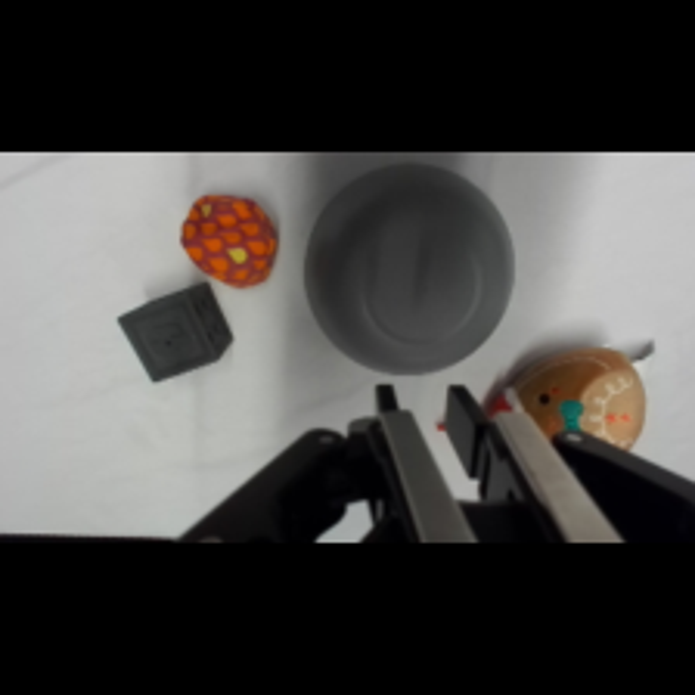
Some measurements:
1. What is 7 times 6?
It is 42.
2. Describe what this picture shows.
A robot gripper reaches over a white surface holding a round grey bowl, a dark cube, an orange patterned object and a brown item decorated like gingerbread.
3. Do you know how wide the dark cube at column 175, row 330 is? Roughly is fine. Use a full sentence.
The real width of the dark cube at column 175, row 330 is roughly 0.07m.
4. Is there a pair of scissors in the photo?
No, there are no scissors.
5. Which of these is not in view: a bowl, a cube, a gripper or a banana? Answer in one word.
Banana
